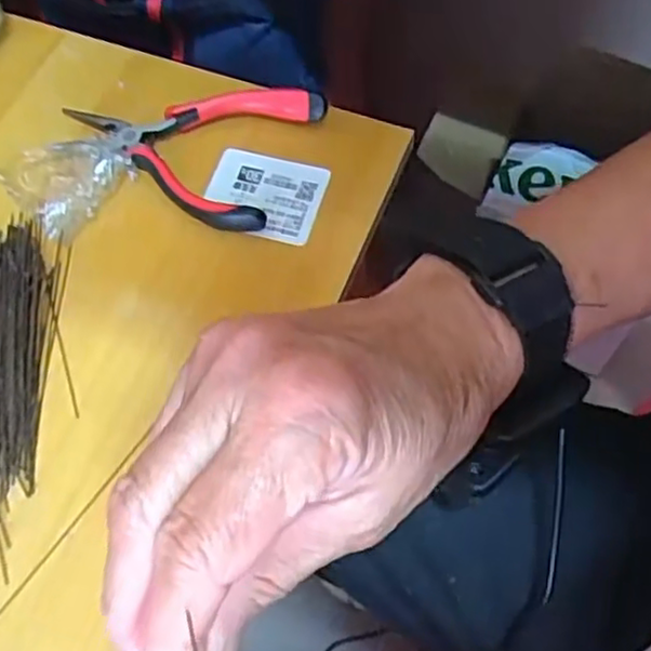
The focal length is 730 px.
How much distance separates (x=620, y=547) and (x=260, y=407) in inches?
10.43

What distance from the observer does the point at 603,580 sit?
35.5 centimetres

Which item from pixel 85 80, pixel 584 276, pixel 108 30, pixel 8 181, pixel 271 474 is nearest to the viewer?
pixel 271 474

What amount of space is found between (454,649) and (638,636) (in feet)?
0.298

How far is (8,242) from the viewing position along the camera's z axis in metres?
0.350

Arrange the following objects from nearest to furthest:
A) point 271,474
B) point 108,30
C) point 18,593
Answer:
point 271,474 < point 18,593 < point 108,30

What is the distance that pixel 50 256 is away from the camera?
365 mm

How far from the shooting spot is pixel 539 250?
22.2cm

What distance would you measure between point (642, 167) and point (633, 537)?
0.644 ft

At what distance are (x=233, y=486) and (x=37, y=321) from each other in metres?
0.216

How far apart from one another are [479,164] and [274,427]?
600 mm

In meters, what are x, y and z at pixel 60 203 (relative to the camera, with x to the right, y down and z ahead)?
(-0.133, -0.061, 0.369)

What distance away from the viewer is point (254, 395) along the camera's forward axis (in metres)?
0.168

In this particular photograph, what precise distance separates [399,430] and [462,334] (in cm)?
4.4

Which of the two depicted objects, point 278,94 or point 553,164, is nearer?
point 278,94

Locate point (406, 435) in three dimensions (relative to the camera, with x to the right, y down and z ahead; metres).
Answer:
(0.020, 0.027, 0.180)

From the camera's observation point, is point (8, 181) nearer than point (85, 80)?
Yes

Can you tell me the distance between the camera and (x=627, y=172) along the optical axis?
25.0 centimetres

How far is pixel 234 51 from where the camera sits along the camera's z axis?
613mm

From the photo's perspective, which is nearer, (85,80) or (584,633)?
(584,633)

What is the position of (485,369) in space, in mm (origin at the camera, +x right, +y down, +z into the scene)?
(45, 12, 207)

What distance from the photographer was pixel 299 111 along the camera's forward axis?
1.281ft

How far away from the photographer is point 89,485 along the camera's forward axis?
31.0 cm
